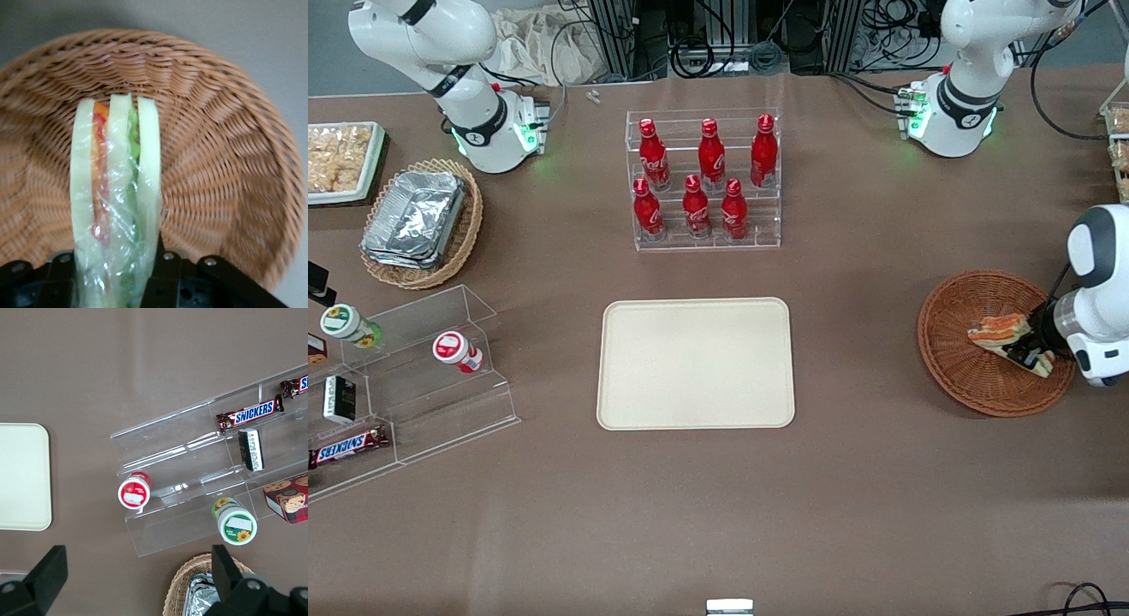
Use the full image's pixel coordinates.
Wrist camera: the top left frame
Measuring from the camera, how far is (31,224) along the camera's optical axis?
25.6cm

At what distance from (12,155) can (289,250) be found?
10.26 inches

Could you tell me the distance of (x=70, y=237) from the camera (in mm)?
264

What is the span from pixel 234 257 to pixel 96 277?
175 mm

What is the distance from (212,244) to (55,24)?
0.851 ft

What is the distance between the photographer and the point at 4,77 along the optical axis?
185 millimetres

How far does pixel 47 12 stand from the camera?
0.219 metres

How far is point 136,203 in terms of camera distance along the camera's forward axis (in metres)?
0.127

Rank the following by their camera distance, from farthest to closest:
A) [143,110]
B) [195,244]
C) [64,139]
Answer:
[195,244] > [64,139] > [143,110]

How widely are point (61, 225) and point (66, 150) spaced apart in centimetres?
8.3

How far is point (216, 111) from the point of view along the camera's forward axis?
0.697ft

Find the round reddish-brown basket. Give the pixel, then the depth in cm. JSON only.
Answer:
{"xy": [225, 160], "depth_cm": 23.4}

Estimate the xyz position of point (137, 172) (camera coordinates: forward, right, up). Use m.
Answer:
(0.130, -0.009, -0.010)

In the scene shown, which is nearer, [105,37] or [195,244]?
[105,37]

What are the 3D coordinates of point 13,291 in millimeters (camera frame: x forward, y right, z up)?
(99, -57, -55)

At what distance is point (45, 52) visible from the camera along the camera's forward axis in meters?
0.180

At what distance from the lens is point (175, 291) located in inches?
3.49

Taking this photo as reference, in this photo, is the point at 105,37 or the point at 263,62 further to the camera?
the point at 263,62

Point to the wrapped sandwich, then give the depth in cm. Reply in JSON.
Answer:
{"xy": [116, 199], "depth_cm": 12.5}
